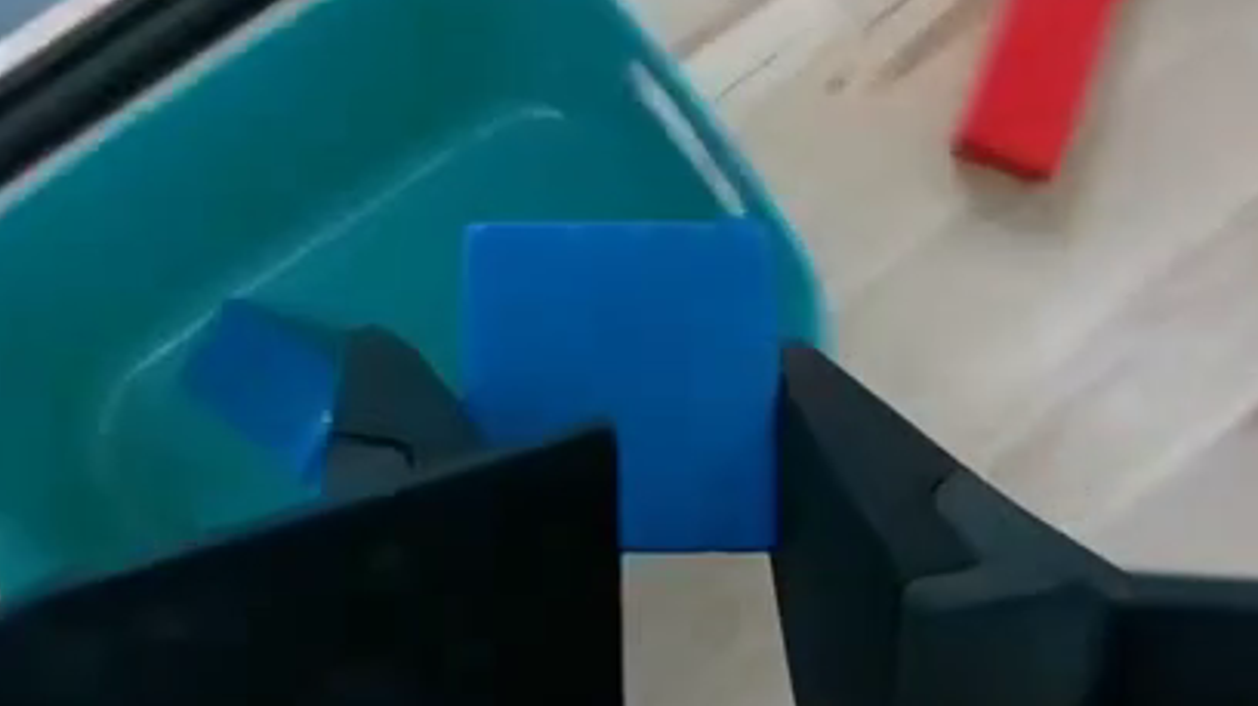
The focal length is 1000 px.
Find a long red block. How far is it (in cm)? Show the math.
Pixel: (1022, 115)
Edge pixels: (1003, 12), (1099, 48)
Apparent span = sqrt((1099 - 1003)**2 + (48 - 12)**2) = 103 px
Actual span ~ 2.9 cm
Distance from the camera = focal length * actual span / apparent span = 1000 * 2.9 / 103 = 28.2 cm
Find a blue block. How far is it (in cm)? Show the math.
Pixel: (260, 371)
Edge pixels: (244, 436), (298, 328)
Apparent span = sqrt((298 - 244)**2 + (436 - 328)**2) = 121 px
Actual span ~ 3.3 cm
Distance from the camera = focal length * actual span / apparent span = 1000 * 3.3 / 121 = 27.3 cm
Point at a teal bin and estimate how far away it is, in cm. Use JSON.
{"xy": [460, 94], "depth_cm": 29.4}
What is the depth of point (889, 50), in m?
0.309
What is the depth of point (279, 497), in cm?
28.8
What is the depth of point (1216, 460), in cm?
27.7
